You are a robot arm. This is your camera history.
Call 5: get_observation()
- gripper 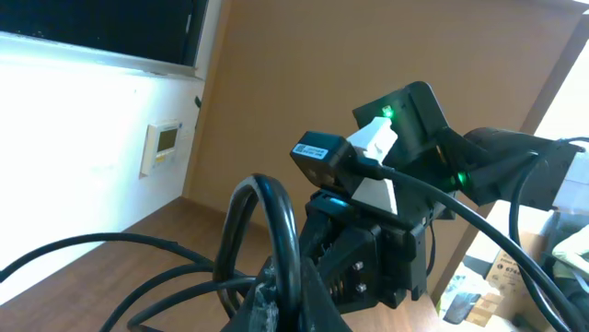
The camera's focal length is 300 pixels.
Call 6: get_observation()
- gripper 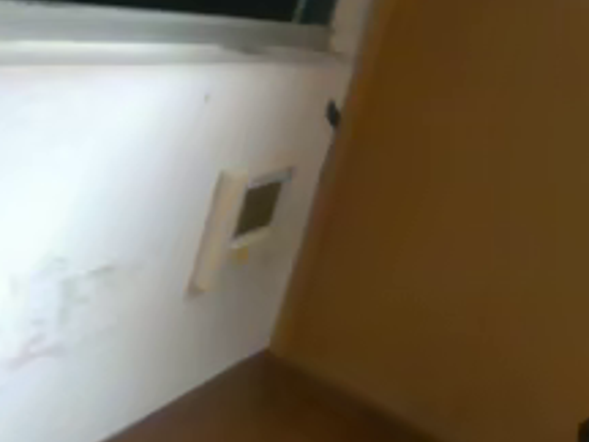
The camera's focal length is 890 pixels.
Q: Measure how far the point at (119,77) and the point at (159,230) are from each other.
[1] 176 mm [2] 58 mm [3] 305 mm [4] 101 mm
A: 1
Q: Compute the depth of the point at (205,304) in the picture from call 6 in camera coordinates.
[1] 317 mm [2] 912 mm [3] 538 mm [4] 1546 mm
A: 2
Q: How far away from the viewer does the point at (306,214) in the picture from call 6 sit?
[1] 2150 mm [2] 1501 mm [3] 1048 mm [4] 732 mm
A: 3
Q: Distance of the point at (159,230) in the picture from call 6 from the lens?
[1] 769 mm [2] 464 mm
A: 1
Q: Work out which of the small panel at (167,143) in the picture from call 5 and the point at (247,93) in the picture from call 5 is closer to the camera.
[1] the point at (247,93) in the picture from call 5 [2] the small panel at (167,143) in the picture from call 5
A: 2
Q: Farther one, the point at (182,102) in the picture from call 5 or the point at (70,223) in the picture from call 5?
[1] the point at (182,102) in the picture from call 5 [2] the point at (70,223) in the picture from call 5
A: 1
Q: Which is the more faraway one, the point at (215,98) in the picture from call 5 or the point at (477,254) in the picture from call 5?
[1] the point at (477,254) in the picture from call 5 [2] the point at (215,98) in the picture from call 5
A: 1
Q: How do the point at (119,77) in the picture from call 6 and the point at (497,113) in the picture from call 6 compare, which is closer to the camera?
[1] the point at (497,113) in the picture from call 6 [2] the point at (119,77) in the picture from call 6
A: 2
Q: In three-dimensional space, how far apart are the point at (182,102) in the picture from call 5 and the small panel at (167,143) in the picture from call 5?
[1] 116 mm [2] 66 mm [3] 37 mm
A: 1
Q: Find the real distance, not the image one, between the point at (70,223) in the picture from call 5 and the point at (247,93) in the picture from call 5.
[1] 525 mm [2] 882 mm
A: 1
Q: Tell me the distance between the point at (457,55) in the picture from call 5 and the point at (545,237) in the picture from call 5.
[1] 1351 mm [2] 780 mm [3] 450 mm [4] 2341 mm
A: 4
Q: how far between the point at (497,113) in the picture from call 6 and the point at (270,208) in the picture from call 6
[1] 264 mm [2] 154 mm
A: 1
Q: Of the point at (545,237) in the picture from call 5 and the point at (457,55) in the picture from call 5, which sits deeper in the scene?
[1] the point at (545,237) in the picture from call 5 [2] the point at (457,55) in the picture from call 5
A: 1
